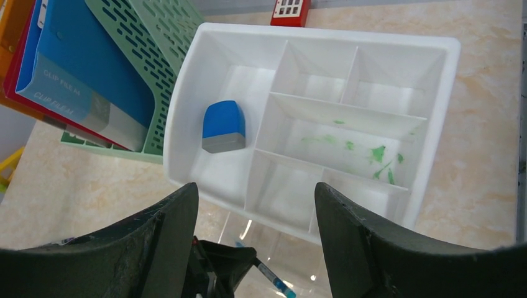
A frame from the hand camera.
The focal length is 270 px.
11 cm wide hole, the white organizer pass or not
=> No
teleop here, will the blue-and-grey eraser fit between the pads at 2 cm open?
=> No
